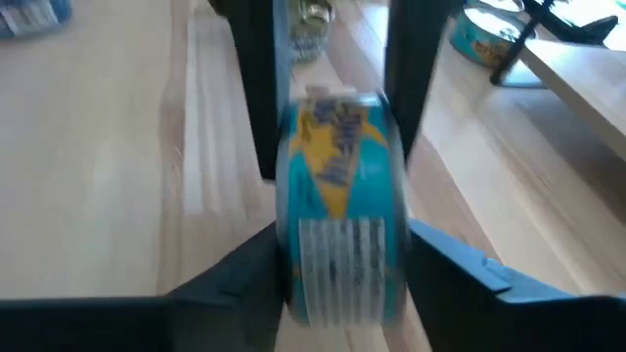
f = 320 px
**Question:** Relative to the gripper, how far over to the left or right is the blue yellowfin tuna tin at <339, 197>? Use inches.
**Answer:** Left by 0.2 in.

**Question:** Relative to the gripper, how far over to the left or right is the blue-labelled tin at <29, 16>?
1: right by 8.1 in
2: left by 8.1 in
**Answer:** 2

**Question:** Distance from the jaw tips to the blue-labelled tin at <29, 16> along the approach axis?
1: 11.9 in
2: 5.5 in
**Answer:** 2

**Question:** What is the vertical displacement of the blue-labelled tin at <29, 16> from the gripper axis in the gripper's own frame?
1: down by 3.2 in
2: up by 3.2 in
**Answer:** 2

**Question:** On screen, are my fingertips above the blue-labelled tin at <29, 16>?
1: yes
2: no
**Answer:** 2

